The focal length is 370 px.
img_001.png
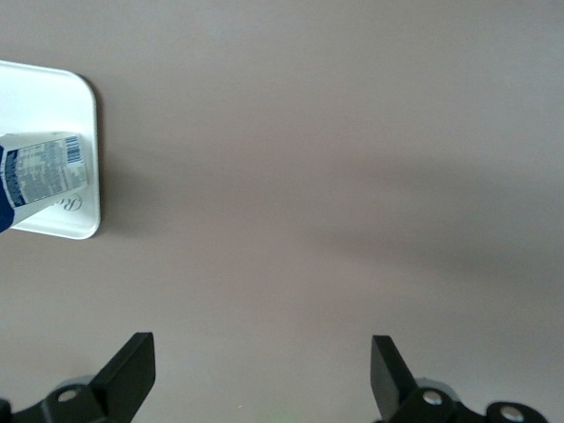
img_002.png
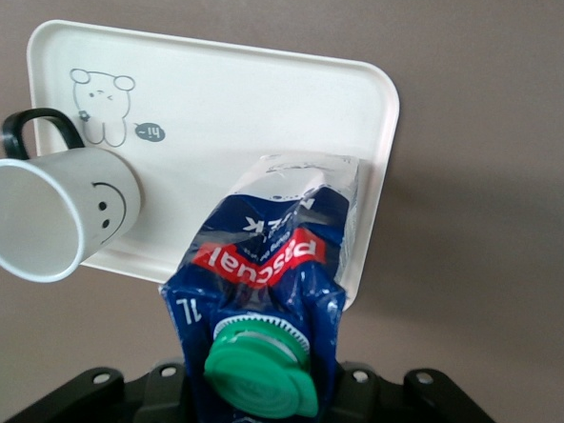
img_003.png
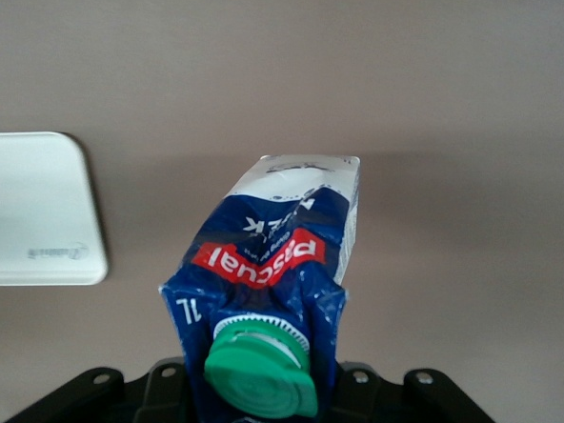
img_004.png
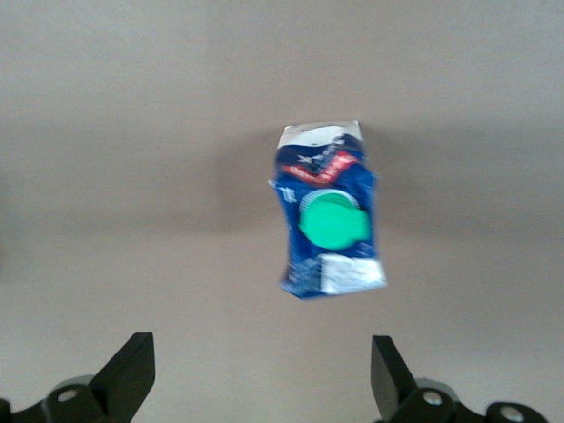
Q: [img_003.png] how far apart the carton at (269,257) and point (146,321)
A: 51.0 centimetres
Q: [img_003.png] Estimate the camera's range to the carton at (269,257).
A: 13.0 centimetres
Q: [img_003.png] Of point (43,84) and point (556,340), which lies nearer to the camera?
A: point (43,84)
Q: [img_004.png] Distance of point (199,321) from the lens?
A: 47.9 centimetres
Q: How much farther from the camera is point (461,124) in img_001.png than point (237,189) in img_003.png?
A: 23.4 centimetres
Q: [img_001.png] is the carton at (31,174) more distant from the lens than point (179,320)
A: no
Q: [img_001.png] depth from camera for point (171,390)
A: 60.9 centimetres
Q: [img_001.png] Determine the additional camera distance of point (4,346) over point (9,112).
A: 14.8 centimetres
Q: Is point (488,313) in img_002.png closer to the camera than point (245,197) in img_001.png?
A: yes
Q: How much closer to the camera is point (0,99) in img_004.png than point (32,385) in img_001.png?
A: 25.1 centimetres
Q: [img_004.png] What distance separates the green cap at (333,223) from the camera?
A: 20.7 centimetres
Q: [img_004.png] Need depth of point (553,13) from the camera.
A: 32.3 centimetres
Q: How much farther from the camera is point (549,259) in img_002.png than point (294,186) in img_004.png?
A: 7.4 centimetres
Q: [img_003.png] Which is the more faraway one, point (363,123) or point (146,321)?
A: point (146,321)
